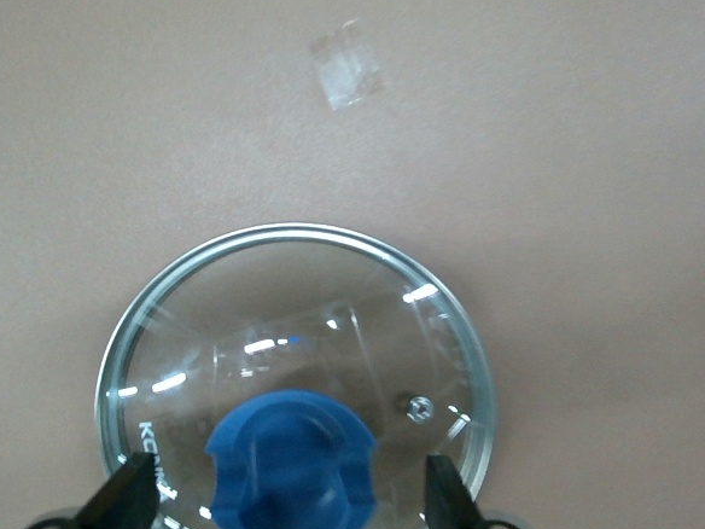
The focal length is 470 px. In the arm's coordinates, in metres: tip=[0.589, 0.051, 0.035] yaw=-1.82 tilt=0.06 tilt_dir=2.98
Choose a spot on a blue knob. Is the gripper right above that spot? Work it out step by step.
Blue knob: pixel (292, 475)
Going straight down, the gripper lands at: (293, 464)
Error right in the image ≈ 0.000 m
Error up in the image ≈ -0.002 m
Image right, in the arm's axes = (cos(yaw), sin(yaw)) = (cos(-1.82), sin(-1.82)) = (-0.247, -0.969)
Image up, in the arm's axes = (-sin(yaw), cos(yaw)) = (0.969, -0.247)
Move = error right × image right + error up × image up = 0.000 × (-0.247, -0.969) + (-0.002) × (0.969, -0.247) = (-0.002, 0.000) m
New position = tip + move = (0.589, 0.051) + (-0.002, 0.000) = (0.587, 0.051) m
Distance to move = √((-0.002)² + 0.000²) = 0.002 m
Lined up (within 0.02 m)? 0.002 < 0.02, so yes
